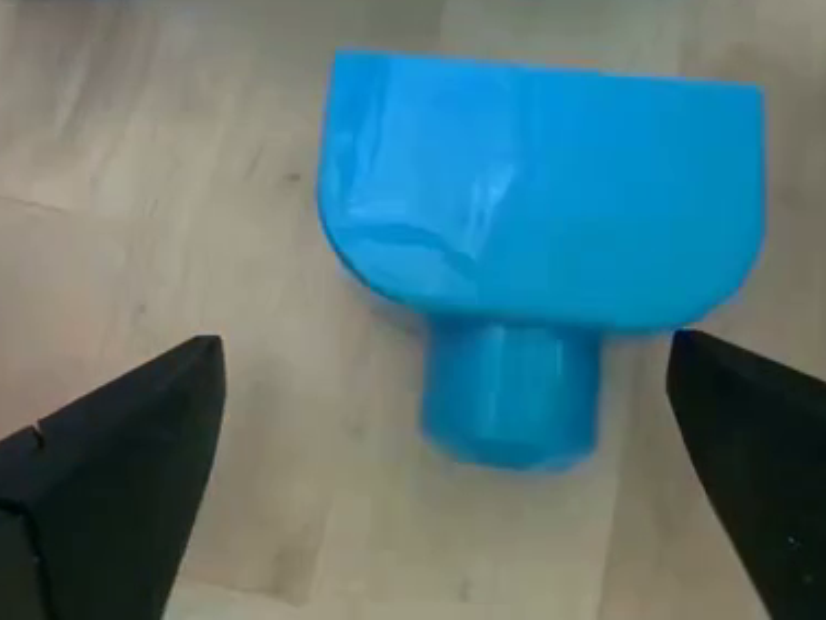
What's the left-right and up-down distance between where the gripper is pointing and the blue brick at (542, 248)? Correction is 1.1 cm to the right and 2.2 cm up.
